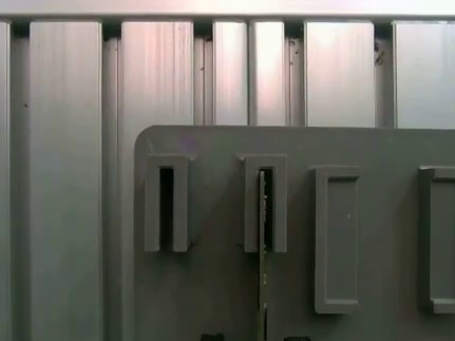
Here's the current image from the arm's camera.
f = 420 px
A pointer held at the empty slotted block @ [165, 205] should indicate the grey holder block @ [278, 203]. Which way in the image does it aim horizontally, left or right?
Options: right | left
right
If you widened the canvas to add room next to the empty slotted block @ [165, 205] on the side away from the grey holder block @ [278, 203], which edge would you extend, left or right?
Options: left | right
left
